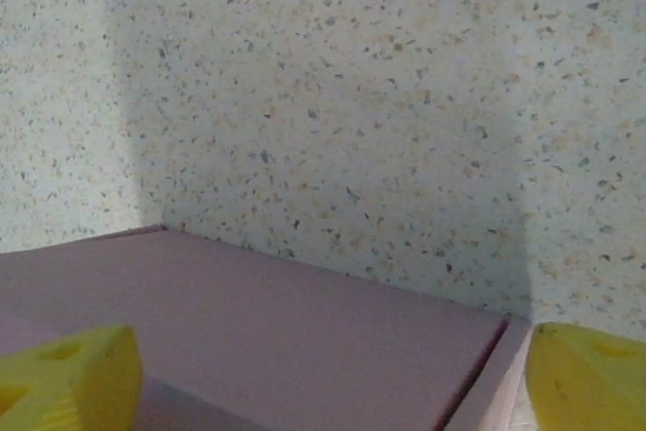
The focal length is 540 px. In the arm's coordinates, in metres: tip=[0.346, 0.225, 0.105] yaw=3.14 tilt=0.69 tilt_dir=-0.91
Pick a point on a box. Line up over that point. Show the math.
Box: pixel (286, 366)
Where the gripper would land: (461, 271)
Gap right in the picture ≈ -0.020 m
Gap up in the picture ≈ -0.010 m
Picture right, in the arm's axes = (cos(yaw), sin(yaw)) = (cos(3.14), sin(3.14)) = (-1.000, 0.002)
Picture up, in the arm's axes = (-sin(yaw), cos(yaw)) = (-0.002, -1.000)
Move = gap right × picture right + gap up × picture up = -0.020 × (-1.000, 0.002) + (-0.010) × (-0.002, -1.000) = (0.020, 0.010) m
New position = tip + move = (0.346, 0.225) + (0.020, 0.010) = (0.366, 0.235) m
Distance to move = √(0.020² + 0.010²) = 0.022 m
Lined up to begin with (within 0.02 m)? 0.022 ≥ 0.02, so no
